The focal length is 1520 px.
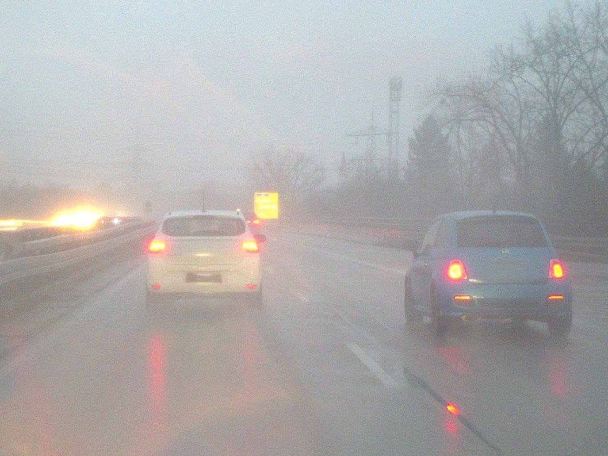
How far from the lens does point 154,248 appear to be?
20.9m

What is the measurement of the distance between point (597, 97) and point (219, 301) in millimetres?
6539

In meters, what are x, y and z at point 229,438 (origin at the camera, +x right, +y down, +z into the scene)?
(-1.04, 2.91, 21.05)

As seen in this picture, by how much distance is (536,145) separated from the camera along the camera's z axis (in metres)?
16.7

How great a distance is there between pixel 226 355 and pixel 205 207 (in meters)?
2.06

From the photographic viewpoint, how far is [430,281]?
55.4ft

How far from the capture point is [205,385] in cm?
2086

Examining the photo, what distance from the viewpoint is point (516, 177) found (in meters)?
16.8

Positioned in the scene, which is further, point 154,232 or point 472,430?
point 154,232

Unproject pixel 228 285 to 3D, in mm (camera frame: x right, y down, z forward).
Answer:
(-1040, 797, 20955)

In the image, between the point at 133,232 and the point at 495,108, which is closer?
the point at 495,108

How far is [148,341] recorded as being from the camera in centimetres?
2095

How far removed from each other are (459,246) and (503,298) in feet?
2.47

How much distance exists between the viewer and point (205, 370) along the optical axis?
2085 cm

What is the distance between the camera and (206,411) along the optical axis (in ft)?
68.4

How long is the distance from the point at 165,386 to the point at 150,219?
7.53 feet

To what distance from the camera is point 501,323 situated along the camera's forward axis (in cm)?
1669

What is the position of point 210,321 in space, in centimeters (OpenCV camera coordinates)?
(-130, 128, 2091)

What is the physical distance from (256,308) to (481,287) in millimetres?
4950

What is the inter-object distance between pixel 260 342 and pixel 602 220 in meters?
5.88

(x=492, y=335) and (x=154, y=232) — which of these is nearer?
(x=492, y=335)
